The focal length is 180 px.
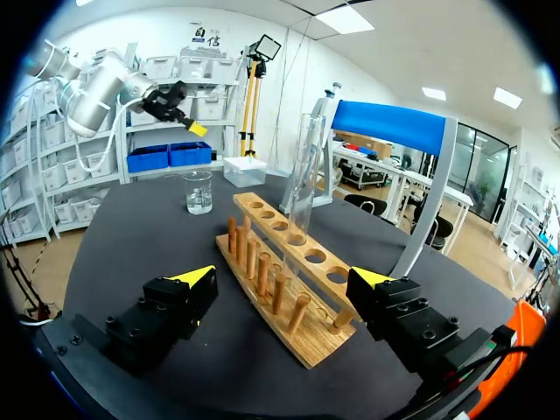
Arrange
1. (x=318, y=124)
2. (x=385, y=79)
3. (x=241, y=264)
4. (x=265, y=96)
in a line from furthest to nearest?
(x=385, y=79), (x=265, y=96), (x=241, y=264), (x=318, y=124)

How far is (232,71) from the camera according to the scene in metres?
1.42

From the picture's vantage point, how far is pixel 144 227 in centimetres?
29.7

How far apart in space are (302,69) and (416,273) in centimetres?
310.1

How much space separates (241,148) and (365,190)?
2501 millimetres

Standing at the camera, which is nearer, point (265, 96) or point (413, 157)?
point (265, 96)

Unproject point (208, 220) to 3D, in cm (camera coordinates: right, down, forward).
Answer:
(-15.5, 3.5, 35.9)

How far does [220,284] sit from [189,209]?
0.22 meters

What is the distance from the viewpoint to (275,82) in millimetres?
2225

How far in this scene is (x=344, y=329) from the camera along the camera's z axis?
16.0 cm

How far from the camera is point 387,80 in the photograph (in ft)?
10.49

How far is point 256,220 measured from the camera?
0.22 m

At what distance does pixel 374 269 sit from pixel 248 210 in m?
0.23

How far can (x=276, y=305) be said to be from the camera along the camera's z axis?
0.17 m

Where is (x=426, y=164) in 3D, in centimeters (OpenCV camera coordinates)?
(240.4, -67.4, 237.1)

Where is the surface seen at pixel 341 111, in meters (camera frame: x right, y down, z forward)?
(0.115, -0.184, 0.321)

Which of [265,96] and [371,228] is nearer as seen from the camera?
[371,228]

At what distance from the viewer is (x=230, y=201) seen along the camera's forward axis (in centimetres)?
45.2

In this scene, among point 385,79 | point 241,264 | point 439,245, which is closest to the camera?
point 241,264

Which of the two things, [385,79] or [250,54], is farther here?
[385,79]

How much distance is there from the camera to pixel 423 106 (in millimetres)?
3771

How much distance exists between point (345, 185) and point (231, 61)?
109.89 inches

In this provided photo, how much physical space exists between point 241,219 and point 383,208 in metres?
1.09
